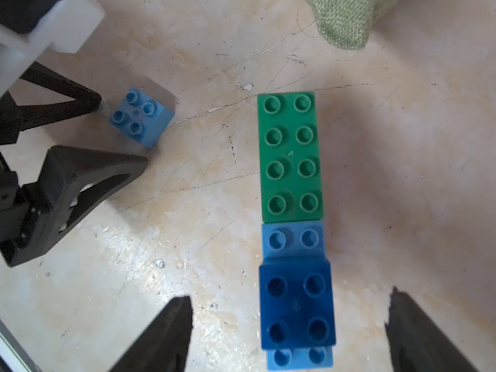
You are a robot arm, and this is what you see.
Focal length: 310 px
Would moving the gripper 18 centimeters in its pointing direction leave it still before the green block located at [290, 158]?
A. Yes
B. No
B
